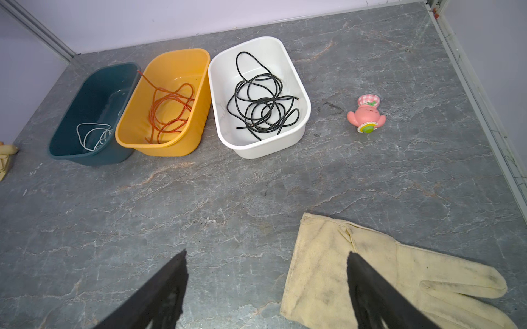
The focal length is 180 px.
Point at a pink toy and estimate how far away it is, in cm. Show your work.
Location: (366, 118)
Edges: (358, 99), (375, 128)
Span in pixels = sqrt((375 - 358)^2 + (128 - 99)^2) = 34 px
True span: about 6.1 cm
Distance from the camera = focal length * true span / span in pixels = 180 * 6.1 / 34 = 32.3 cm
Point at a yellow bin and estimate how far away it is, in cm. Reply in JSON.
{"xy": [176, 67], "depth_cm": 46.7}
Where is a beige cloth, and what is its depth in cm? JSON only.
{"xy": [431, 277], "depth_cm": 22.8}
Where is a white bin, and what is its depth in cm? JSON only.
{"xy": [266, 47], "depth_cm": 40.5}
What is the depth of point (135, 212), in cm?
35.5
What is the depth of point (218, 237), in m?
0.31
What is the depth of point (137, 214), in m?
0.35
